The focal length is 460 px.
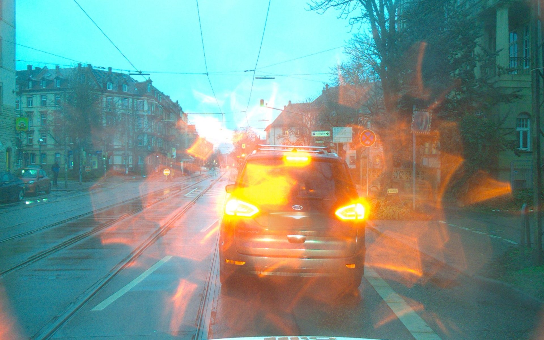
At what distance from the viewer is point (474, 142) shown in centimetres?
1628

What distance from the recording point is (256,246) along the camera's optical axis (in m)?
5.08

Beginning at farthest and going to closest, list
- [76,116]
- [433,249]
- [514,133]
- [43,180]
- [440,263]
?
[76,116] → [43,180] → [514,133] → [433,249] → [440,263]

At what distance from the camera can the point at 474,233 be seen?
1088cm

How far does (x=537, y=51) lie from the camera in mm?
6641

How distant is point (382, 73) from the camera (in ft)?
47.9

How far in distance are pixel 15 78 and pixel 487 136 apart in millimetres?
35656

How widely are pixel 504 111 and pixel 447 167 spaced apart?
21.7 feet

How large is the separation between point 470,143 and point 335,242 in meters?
12.9

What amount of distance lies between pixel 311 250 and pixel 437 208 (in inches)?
524

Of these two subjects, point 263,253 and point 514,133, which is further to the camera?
point 514,133

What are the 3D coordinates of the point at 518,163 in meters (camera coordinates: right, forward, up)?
(11.55, 21.80, 0.16)

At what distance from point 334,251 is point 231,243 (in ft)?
3.81

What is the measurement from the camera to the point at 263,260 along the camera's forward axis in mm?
5086

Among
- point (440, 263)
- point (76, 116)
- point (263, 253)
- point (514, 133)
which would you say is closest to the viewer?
point (263, 253)

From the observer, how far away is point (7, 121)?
116 feet

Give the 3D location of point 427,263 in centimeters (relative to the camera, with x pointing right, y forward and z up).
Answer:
(262, 791, -158)

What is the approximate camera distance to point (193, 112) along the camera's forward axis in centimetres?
4691

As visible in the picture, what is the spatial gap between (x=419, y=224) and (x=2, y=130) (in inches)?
1308

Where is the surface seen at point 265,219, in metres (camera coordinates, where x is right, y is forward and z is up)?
(-0.12, 5.15, -0.56)

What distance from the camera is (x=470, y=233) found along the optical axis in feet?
35.7

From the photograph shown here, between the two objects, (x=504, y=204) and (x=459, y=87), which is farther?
(x=459, y=87)
